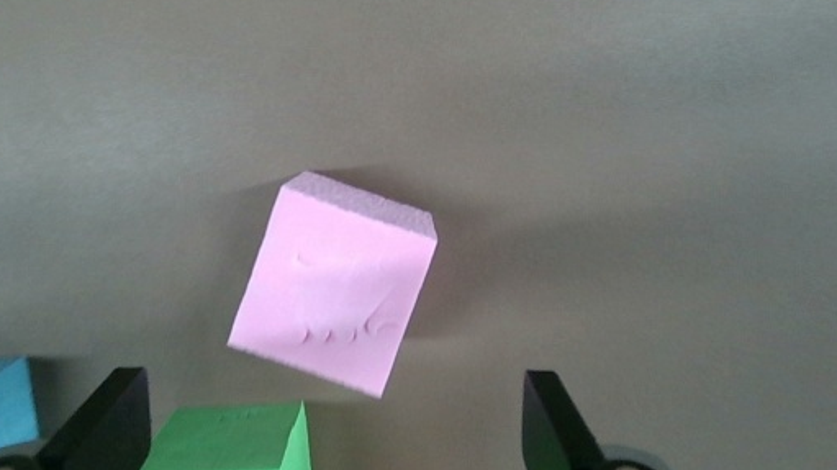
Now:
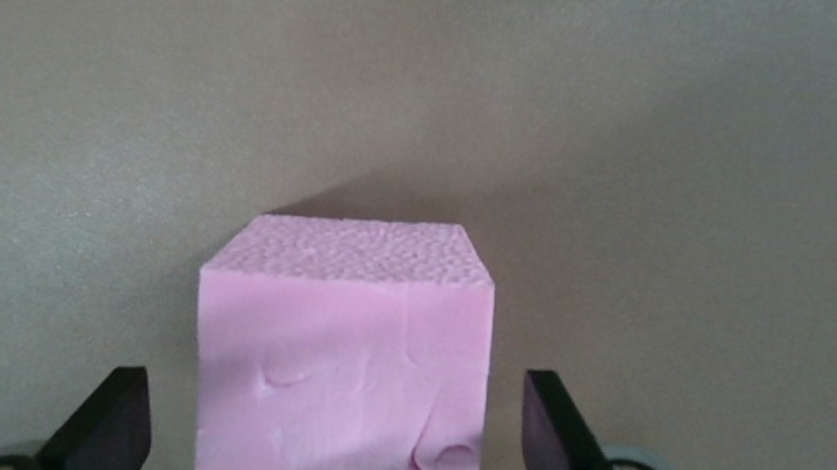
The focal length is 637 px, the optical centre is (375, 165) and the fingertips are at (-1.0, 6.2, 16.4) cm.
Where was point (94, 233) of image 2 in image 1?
[196, 153]
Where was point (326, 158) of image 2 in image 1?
[359, 147]
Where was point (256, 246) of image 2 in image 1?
[308, 185]
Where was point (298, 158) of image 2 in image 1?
[341, 142]
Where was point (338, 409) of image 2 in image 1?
[333, 285]
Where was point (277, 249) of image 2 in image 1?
[321, 190]
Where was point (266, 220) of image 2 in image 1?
[310, 175]
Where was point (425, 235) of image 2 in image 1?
[406, 210]
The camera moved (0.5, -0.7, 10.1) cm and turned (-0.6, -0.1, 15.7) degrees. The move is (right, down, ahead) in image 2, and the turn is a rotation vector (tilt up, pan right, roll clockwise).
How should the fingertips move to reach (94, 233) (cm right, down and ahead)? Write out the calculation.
In image 1: (196, 153)
Lens distortion: small
With the camera's turn undone = (196, 153) rotated by (0.6, 0.1, -15.7) degrees = (200, 195)
Shift in x = 200 - 94 = 106 px
Pixels from centre = 200 - 375 = -175 px
Depth = (focal length * move right - pixels from centre * move ahead) / shift = (637 * 0.5 - (-175) * 10.1) / 106 = (318.5 - (-1767.5)) / 106 = 2086 / 106 = 19.7 cm
Right of the camera = (x - centre x) * depth / focal length = (94 - 375) * 19.7 / 637 = -8.7 cm
Down from the camera = (y - centre y) * depth / focal length = (233 - 165) * 19.7 / 637 = 2.1 cm
From the fingertips = (right, down, depth) - fingertips = (-8.7, 2.1, 19.7) - (-1.0, 6.2, 16.4) = (-7.7, -4.1, 3.3) cm
Would closing now pinch that exact spot? no
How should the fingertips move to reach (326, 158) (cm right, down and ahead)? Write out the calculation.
In image 1: (359, 147)
Lens distortion: small
With the camera's turn undone = (359, 147) rotated by (0.6, 0.1, -15.7) degrees = (355, 145)
Shift in x = 355 - 326 = 29 px
Pixels from centre = 355 - 375 = -20 px
Depth = (focal length * move right - pixels from centre * move ahead) / shift = (637 * 0.5 - (-20) * 10.1) / 29 = (318.5 - (-202)) / 29 = 520.5 / 29 = 17.9 cm
Right of the camera = (x - centre x) * depth / focal length = (326 - 375) * 17.9 / 637 = -1.4 cm
Down from the camera = (y - centre y) * depth / focal length = (158 - 165) * 17.9 / 637 = -0.2 cm
From the fingertips = (right, down, depth) - fingertips = (-1.4, -0.2, 17.9) - (-1.0, 6.2, 16.4) = (-0.4, -6.4, 1.5) cm
Would closing now pinch that exact spot? no
